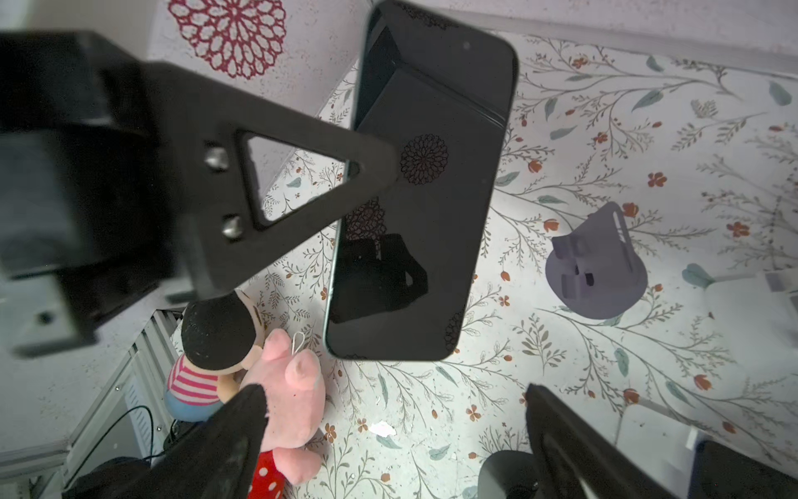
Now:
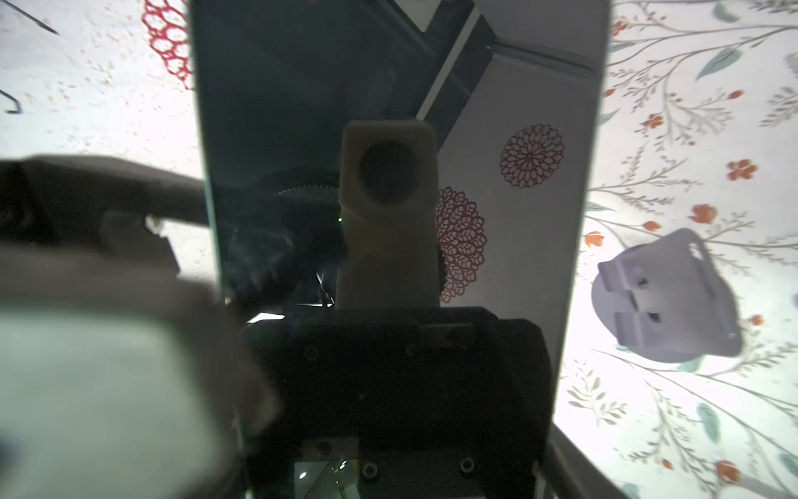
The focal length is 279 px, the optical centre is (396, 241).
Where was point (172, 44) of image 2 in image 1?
[188, 11]
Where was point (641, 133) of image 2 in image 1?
[591, 146]
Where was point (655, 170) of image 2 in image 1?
[599, 175]
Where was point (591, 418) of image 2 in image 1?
[540, 362]
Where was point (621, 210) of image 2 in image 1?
[572, 203]
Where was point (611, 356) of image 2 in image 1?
[558, 315]
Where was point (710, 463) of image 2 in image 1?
[620, 390]
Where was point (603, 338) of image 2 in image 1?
[551, 301]
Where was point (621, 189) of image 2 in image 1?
[574, 187]
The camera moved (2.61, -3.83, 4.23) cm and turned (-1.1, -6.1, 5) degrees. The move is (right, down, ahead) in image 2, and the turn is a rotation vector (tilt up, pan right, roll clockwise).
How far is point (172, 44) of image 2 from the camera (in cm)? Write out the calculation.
Same point in image 1: (188, 11)
Lens distortion: small, but non-square pixels can throw off triangulation
Estimated depth ≈ 37.3 cm
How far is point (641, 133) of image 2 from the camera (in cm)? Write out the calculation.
Same point in image 1: (591, 146)
Lens distortion: small
Without the rotation = (591, 146) rotated by (1.1, 6.1, -5) degrees = (630, 112)
Disparity in y = 112 − 133 = -21 px
Pixels from centre = 112 − 241 = -129 px
Depth = (focal length × move down − pixels from centre × move ahead) / disparity = (279 × (-3.83) − (-129) × 4.23) / (-21) = (-1068.57 − (-545.67)) / (-21) = -522.9 / (-21) = 24.9 cm
